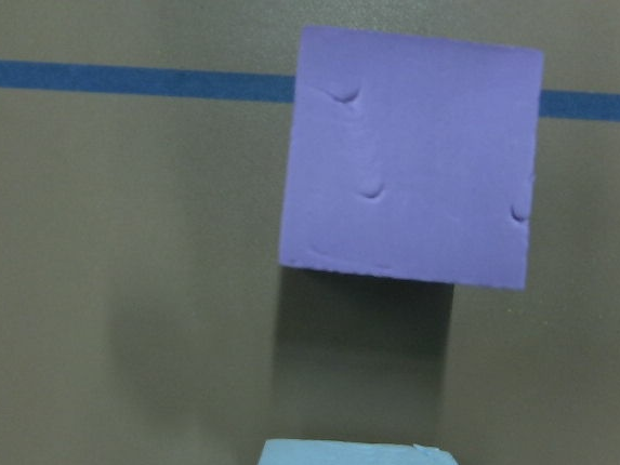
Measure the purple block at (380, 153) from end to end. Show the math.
Real size ≈ 6.0 cm
Edge pixels: (291, 145), (533, 169)
Size in the image = sqrt((533 - 291)^2 + (169 - 145)^2) = 243 px
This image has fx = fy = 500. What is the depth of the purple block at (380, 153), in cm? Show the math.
Distance = focal length * real size / size in the image = 500 * 6.0 / 243 = 12.3 cm
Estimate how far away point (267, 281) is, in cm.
18.2
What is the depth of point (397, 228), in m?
0.12
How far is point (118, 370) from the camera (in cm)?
18.1
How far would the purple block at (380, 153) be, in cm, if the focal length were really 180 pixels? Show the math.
Distance = focal length * real size / size in the image = 180 * 6.0 / 243 = 4.4 cm
